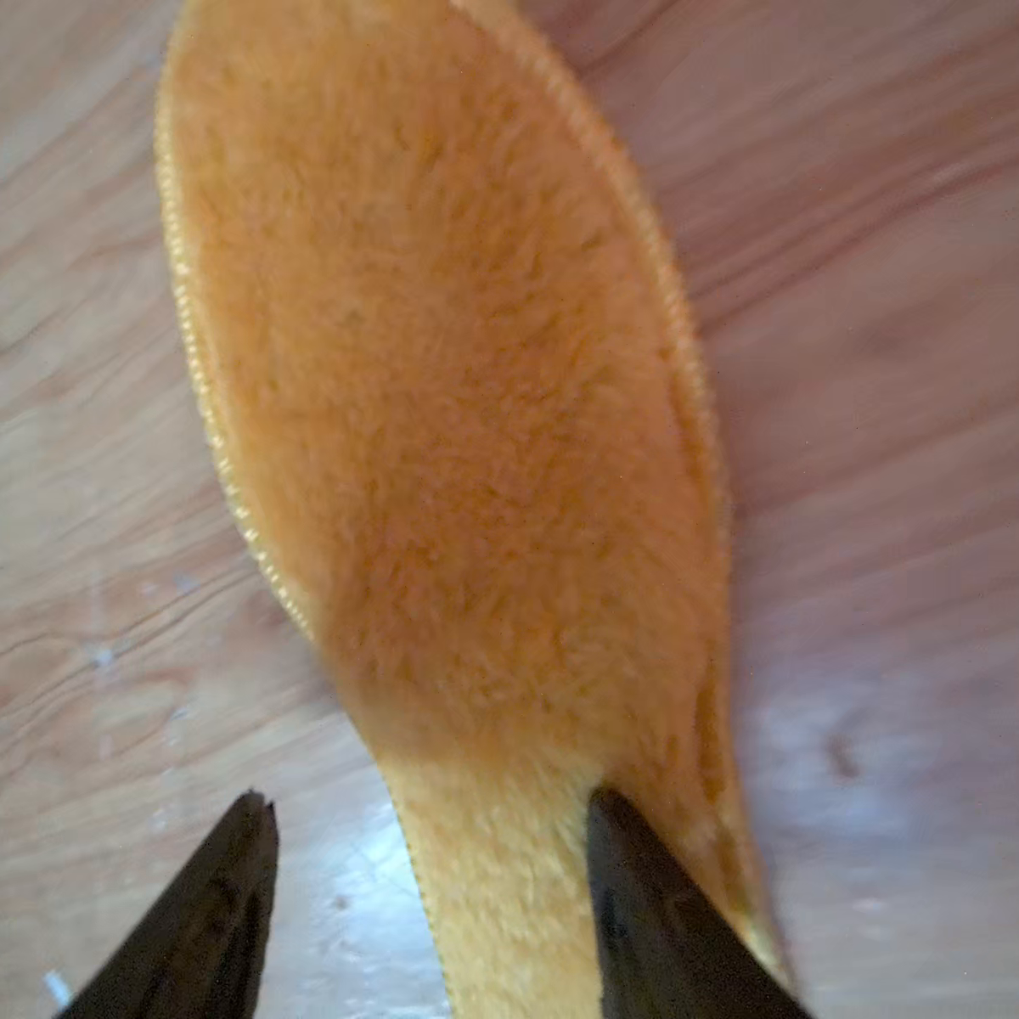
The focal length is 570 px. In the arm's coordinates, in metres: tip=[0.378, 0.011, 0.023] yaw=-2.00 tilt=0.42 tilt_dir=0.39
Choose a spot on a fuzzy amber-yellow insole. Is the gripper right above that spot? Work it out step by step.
Fuzzy amber-yellow insole: pixel (430, 288)
Going straight down, the gripper lands at: (441, 796)
Gap right in the image ≈ -0.003 m
Gap up in the image ≈ 0.080 m
Image right, in the arm's axes = (cos(yaw), sin(yaw)) = (cos(-2.00), sin(-2.00)) = (-0.416, -0.909)
Image up, in the arm's axes = (-sin(yaw), cos(yaw)) = (0.909, -0.416)
Move = gap right × image right + gap up × image up = -0.003 × (-0.416, -0.909) + 0.080 × (0.909, -0.416) = (0.074, -0.031) m
Target = tip + move = (0.378, 0.011) + (0.074, -0.031) = (0.452, -0.020) m
Length of the move = √(0.074² + (-0.031)²) = 0.080 m
Lined up (within 0.02 m)? 0.080 ≥ 0.02, so no
